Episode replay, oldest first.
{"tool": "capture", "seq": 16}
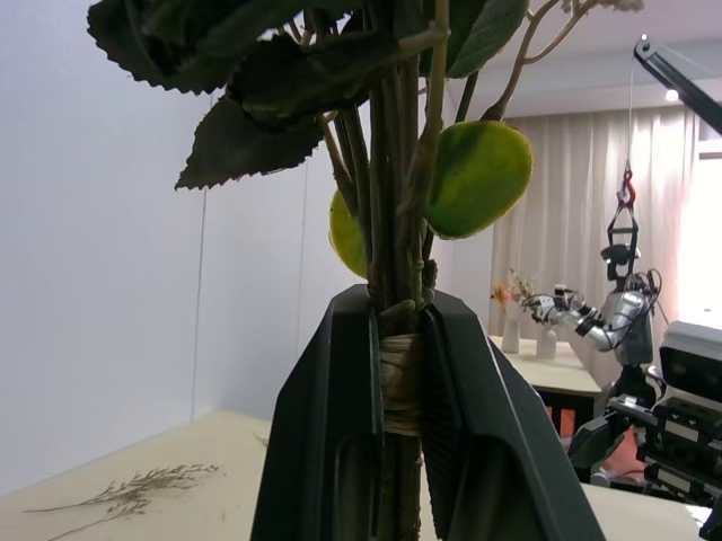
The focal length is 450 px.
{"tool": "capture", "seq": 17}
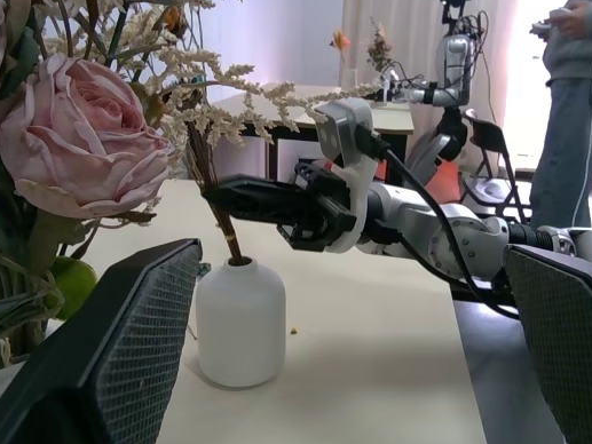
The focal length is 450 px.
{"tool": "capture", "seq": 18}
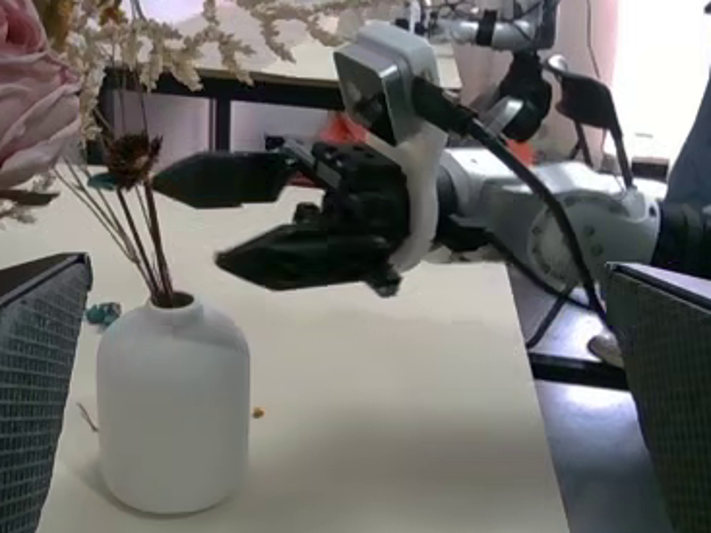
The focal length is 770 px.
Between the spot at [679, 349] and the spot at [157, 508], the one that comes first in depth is the spot at [679, 349].
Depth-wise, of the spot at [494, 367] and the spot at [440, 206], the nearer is the spot at [440, 206].
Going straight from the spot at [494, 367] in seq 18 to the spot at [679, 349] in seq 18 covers 433 mm.
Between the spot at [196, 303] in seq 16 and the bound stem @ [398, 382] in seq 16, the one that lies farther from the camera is the spot at [196, 303] in seq 16.
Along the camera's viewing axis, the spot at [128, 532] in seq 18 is 348 mm out.
